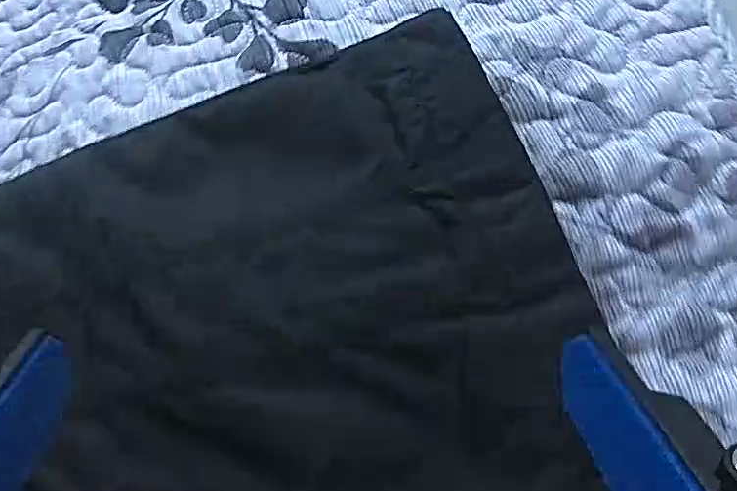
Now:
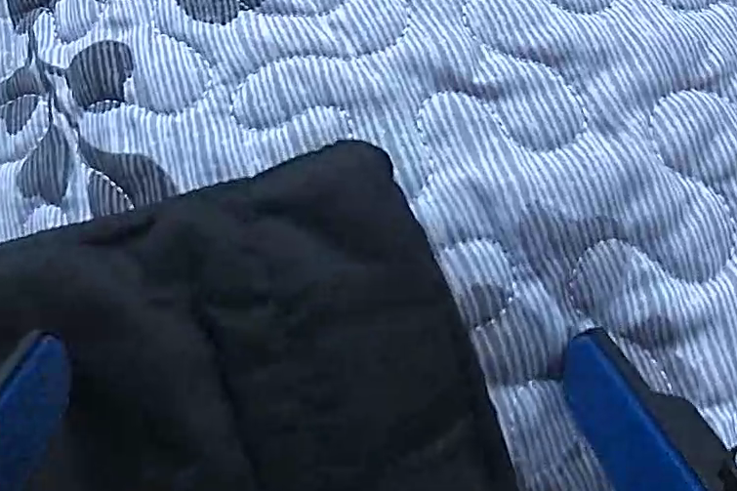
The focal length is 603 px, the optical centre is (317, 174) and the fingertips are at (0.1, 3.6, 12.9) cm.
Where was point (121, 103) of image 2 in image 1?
[302, 19]
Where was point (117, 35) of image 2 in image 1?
out of view
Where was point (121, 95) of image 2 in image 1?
[302, 15]
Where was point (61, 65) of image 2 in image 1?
[259, 5]
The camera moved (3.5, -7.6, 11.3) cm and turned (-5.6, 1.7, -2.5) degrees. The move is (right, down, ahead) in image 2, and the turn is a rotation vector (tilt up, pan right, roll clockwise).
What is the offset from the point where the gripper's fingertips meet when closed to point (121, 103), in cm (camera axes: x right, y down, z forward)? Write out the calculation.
In image 1: (302, 19)
Lens distortion: small
With the camera's turn undone = (302, 19) rotated by (5.6, -1.7, 2.5) degrees = (292, -47)
Parallax in x = 292 − 121 = 171 px
Pixels from centre = 292 − 317 = -25 px
Depth = (focal length × move right − pixels from centre × move ahead) ÷ parallax = (603 × 3.5 − (-25) × 11.3) ÷ 171 = (2110.5 − (-282.5)) ÷ 171 = 2393 ÷ 171 = 14.0 cm
Right of the camera ≈ -4.8 cm
Down from the camera ≈ -1.7 cm
From the fingertips = (right, down, depth) − fingertips = (-4.8, -1.7, 14.0) − (0.1, 3.6, 12.9) = (-4.9, -5.3, 1.1) cm
Between the fingers? no
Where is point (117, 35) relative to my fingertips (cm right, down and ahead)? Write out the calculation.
In image 1: out of view, so can't triangulate
Depth by eye ≈ 14.2 cm
Right of the camera ≈ -5.0 cm
Down from the camera ≈ -3.5 cm
From the fingertips = (right, down, depth) − fingertips = (-5.0, -3.5, 14.2) − (0.1, 3.6, 12.9) = (-5.1, -7.1, 1.3) cm
Between the fingers? no
